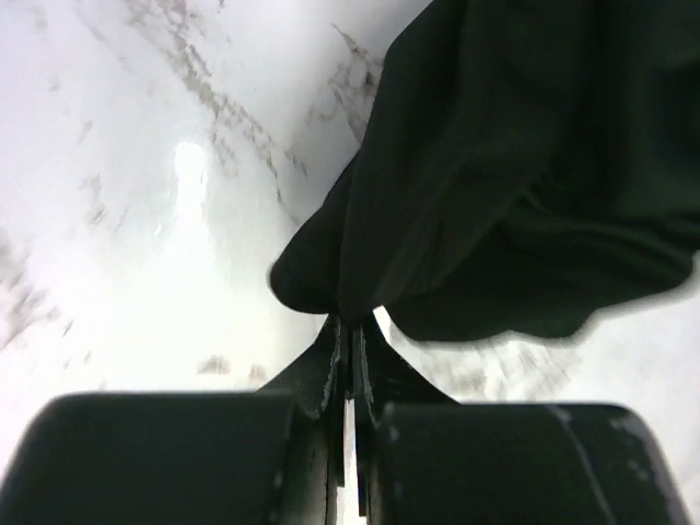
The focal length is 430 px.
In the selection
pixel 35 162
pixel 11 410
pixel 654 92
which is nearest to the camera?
pixel 654 92

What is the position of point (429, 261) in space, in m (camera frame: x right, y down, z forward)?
(0.029, -0.001, 0.169)

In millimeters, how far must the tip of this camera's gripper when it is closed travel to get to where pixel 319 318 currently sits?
50

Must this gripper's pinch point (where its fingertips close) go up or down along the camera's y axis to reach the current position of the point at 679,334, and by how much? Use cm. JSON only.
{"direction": "down", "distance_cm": 2.1}

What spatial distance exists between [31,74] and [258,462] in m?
0.176

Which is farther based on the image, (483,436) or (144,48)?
(144,48)

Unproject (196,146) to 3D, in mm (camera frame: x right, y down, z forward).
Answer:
(-61, -45, 163)

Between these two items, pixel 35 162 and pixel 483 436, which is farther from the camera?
pixel 35 162

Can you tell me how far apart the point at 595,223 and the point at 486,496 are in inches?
6.30

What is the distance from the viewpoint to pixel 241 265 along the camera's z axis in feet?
0.597

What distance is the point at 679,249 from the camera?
165mm

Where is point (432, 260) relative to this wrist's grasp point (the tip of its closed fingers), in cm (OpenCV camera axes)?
(3.2, -2.0, 2.0)

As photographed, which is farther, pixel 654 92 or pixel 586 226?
pixel 586 226

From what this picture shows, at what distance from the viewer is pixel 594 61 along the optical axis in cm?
13.9

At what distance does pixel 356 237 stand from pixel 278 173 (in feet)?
0.170

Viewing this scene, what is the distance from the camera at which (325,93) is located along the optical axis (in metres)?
0.164

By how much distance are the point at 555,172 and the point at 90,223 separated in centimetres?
18.0

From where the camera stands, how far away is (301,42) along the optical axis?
0.514ft

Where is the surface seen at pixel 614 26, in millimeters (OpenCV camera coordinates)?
(81, -75, 134)

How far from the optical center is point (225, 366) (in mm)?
198

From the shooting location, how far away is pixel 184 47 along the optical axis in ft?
0.496

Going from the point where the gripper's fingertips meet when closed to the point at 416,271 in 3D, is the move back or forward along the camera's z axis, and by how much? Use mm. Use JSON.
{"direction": "forward", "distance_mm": 19}

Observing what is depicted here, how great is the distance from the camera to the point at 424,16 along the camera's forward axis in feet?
0.487

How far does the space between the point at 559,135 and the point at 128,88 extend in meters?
0.154

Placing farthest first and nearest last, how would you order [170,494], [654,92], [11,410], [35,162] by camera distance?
[11,410], [35,162], [654,92], [170,494]

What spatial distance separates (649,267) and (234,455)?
0.608 feet

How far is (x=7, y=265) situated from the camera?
0.166 metres
